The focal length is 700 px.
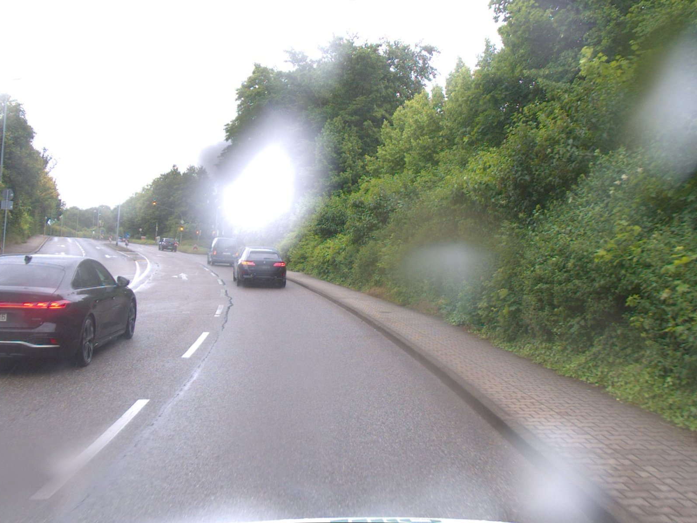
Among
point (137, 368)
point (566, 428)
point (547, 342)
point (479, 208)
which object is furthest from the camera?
point (479, 208)

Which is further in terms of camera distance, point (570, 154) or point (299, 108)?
point (299, 108)

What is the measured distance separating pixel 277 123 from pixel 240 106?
147 inches

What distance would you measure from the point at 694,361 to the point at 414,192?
17.7 meters

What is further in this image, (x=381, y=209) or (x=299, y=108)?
(x=299, y=108)

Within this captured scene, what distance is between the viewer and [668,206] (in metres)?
8.43

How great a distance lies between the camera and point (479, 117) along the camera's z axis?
2373 centimetres

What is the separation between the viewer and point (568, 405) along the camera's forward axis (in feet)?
22.8

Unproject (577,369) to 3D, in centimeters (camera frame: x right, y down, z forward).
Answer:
(290, 130, 891)

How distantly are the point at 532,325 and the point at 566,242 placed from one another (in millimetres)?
1966

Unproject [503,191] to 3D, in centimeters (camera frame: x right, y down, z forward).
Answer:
(294, -127, 1338)

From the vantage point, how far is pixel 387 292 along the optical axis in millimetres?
22496

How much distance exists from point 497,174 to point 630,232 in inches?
197

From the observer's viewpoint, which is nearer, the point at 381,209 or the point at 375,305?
the point at 375,305

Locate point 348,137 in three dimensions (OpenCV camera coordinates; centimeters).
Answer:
(2, -843, 5030)

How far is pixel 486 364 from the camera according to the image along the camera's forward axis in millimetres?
9408

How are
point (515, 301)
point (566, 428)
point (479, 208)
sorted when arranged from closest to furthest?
1. point (566, 428)
2. point (515, 301)
3. point (479, 208)

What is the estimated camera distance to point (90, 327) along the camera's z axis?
7.99 m

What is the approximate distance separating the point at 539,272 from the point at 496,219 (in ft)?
12.8

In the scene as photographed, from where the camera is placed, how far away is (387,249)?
2212cm

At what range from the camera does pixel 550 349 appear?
10.1 m

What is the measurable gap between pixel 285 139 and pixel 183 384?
49.5m

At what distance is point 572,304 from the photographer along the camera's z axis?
31.6ft
